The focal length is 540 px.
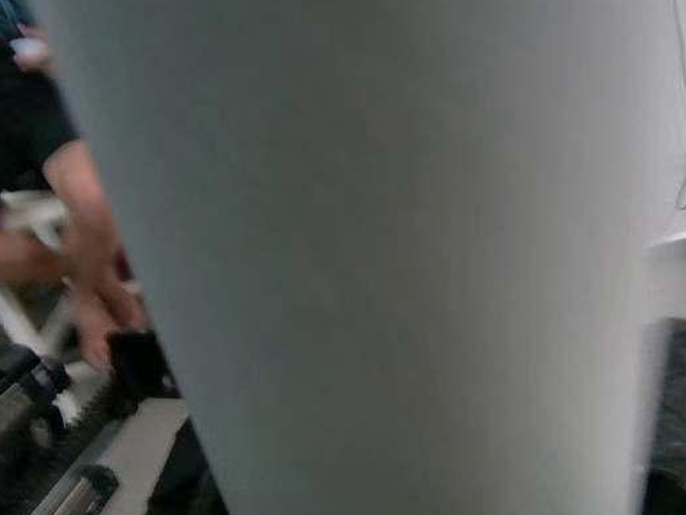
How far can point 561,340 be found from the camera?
54 mm

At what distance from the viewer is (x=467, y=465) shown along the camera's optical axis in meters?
0.057

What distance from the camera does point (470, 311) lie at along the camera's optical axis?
5.0cm

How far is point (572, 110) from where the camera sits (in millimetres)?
49

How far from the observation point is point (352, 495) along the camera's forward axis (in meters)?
0.062

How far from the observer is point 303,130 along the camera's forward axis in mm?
48

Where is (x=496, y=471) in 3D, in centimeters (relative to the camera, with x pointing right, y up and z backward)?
(1.7, -2.3, -5.7)

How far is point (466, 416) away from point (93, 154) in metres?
0.048

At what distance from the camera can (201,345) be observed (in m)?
0.061

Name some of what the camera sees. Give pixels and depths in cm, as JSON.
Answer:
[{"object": "leg", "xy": [380, 259], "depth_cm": 5.0}]

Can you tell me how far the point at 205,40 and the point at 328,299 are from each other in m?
0.026

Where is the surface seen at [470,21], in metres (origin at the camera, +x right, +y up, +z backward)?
(0.011, 0.020, -0.046)

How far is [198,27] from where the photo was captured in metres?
0.047

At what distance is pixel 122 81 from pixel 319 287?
27mm

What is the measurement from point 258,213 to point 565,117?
0.098ft
